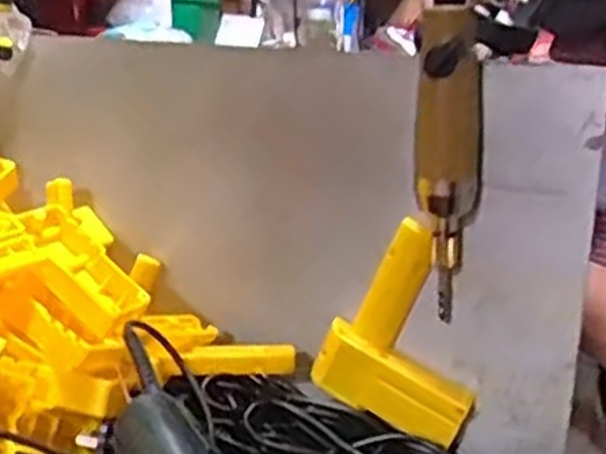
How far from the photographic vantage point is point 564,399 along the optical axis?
26.17 inches

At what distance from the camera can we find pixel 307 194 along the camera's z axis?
77.3 centimetres

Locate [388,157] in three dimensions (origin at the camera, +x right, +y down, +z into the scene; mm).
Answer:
(70, -58, 744)

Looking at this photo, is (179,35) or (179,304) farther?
(179,35)

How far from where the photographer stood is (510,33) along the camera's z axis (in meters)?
0.977

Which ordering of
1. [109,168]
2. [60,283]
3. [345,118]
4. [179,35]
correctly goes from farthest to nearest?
1. [179,35]
2. [109,168]
3. [345,118]
4. [60,283]

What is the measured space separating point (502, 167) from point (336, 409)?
0.214 metres

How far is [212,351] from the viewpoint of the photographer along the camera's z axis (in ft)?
2.189

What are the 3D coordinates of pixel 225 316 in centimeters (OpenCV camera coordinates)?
(-7.4, 8.5, 84.1)

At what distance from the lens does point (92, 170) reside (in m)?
0.798

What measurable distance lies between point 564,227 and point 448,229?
83mm

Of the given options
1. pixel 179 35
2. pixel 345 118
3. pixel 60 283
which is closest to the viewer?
pixel 60 283

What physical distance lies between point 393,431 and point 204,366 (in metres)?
0.147

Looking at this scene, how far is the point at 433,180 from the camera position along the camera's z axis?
0.624m

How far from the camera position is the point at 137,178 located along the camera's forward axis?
795mm

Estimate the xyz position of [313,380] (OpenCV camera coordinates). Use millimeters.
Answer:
(7, 118, 694)

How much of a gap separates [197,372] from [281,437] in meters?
0.077

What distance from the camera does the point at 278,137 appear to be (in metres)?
0.753

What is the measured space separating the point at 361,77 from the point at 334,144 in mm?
72

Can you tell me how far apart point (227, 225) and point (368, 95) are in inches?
7.10

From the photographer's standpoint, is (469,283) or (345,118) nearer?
(469,283)

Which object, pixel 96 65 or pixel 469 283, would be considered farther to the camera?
pixel 96 65

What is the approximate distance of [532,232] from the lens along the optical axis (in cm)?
64.4
